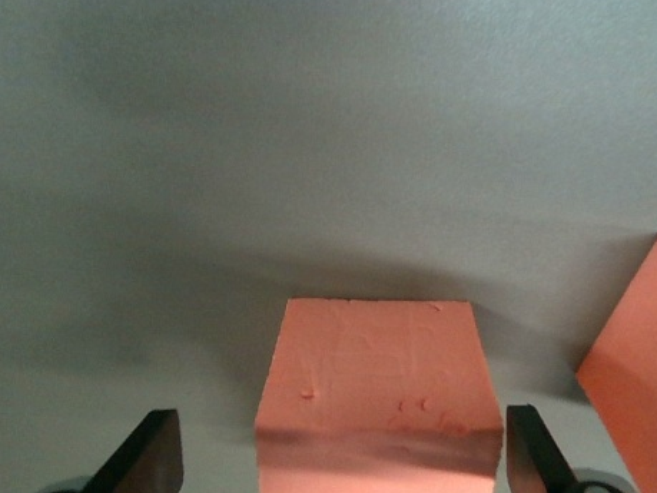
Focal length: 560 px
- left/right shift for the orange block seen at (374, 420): Right 0.4 inches.
